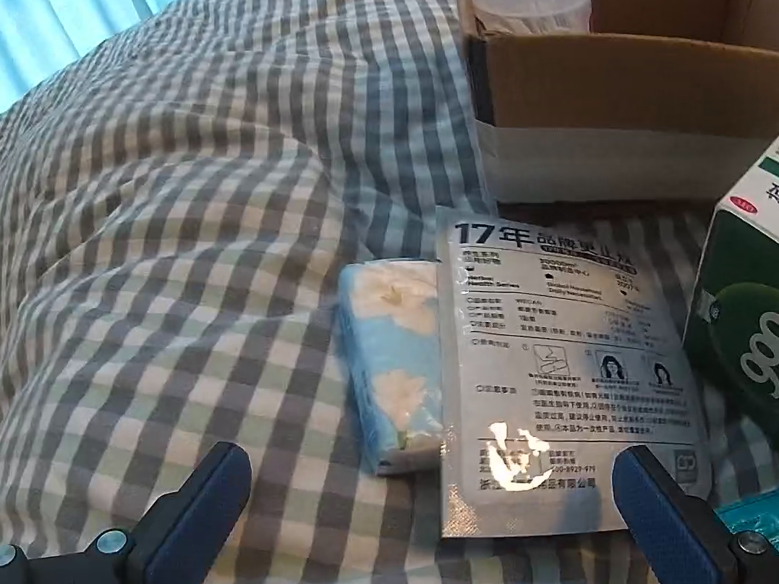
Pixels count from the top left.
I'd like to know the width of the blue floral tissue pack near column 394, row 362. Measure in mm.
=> The real width of the blue floral tissue pack near column 394, row 362 is roughly 31 millimeters.
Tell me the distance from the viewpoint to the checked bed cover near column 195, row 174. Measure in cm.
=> Seen from the camera, the checked bed cover near column 195, row 174 lies at a depth of 20.3 centimeters.
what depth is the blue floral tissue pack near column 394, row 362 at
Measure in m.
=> The blue floral tissue pack near column 394, row 362 is at a depth of 0.135 meters.
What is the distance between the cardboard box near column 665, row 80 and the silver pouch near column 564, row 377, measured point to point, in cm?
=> Taking depth into account, the cardboard box near column 665, row 80 and the silver pouch near column 564, row 377 are 11.6 centimeters apart.
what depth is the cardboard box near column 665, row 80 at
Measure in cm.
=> The camera is separated from the cardboard box near column 665, row 80 by 13.0 centimeters.
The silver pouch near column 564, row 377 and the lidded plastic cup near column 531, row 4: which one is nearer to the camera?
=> Between the silver pouch near column 564, row 377 and the lidded plastic cup near column 531, row 4, the one more in the foreground is the silver pouch.
